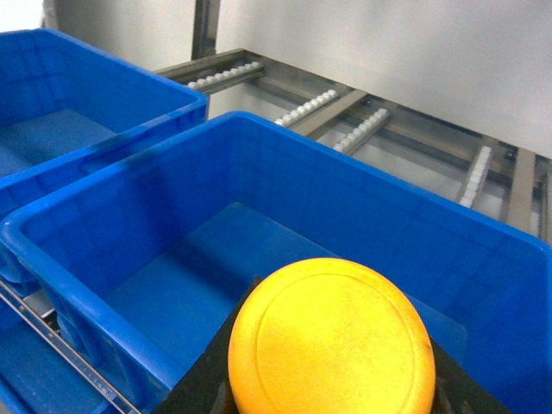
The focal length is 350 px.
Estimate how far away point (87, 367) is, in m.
0.36
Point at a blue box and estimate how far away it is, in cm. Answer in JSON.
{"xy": [166, 269], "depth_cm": 46.2}
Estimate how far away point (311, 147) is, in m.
0.44
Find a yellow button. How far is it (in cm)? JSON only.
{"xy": [329, 340], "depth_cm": 6.3}
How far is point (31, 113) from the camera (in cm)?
68.9
